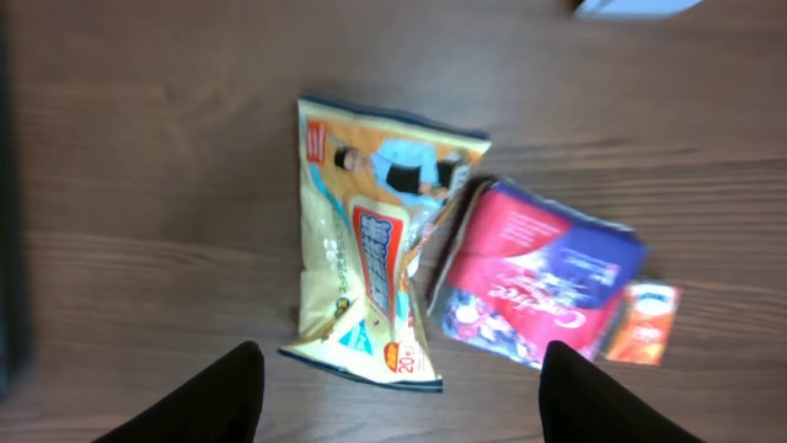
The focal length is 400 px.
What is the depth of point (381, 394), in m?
0.367
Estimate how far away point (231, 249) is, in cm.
33.1
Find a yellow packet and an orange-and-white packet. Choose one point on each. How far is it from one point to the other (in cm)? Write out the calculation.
Yellow packet: pixel (389, 164), depth: about 29.7 cm
Orange-and-white packet: pixel (637, 345), depth: about 34.5 cm
Difference across the image: about 26.3 cm
Depth difference = 34.5 - 29.7 = 4.8 cm
Distance = sqrt(difference across the image^2 + depth difference^2) = sqrt(26.3^2 + 4.8^2) = 26.7 cm
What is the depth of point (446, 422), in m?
0.378
